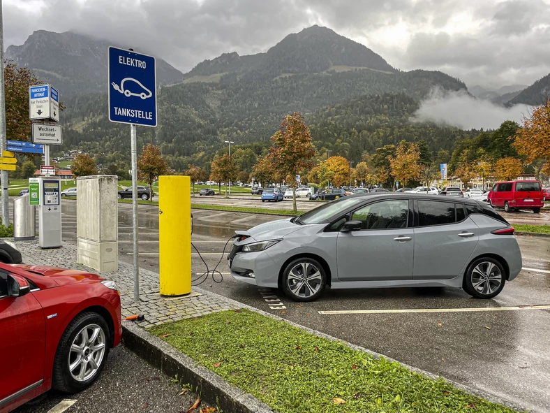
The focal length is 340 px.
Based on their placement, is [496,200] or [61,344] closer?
[61,344]

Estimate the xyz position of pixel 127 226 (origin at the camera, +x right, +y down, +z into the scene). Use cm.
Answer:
(-660, 90, 1539)

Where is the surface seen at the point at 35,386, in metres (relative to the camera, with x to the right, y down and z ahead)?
(-1.75, 1.31, 2.52)

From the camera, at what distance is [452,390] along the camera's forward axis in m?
2.67

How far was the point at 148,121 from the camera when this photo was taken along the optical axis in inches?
184

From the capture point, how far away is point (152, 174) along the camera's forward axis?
33.5 meters

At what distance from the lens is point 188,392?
2961 millimetres

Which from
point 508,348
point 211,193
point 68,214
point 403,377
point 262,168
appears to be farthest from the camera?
point 262,168

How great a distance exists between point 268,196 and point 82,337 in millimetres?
36665

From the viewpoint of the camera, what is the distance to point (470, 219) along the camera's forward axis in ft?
18.4

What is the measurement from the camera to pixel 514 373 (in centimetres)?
330

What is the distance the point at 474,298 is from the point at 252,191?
62.7 meters

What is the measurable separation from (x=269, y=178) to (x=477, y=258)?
73822 millimetres

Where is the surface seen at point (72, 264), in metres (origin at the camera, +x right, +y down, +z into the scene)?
(-4.20, 1.20, 7.13)

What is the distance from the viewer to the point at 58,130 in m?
10.5

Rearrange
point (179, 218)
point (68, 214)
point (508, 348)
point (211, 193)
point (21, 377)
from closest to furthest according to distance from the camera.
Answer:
1. point (21, 377)
2. point (508, 348)
3. point (179, 218)
4. point (68, 214)
5. point (211, 193)

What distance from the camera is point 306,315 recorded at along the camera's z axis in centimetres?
473

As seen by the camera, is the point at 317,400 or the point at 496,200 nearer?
the point at 317,400

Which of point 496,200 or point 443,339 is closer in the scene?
point 443,339

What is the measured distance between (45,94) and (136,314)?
30.0 feet

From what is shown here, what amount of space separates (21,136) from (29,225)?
733cm

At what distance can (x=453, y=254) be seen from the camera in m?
5.36

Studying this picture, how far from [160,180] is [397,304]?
403 centimetres
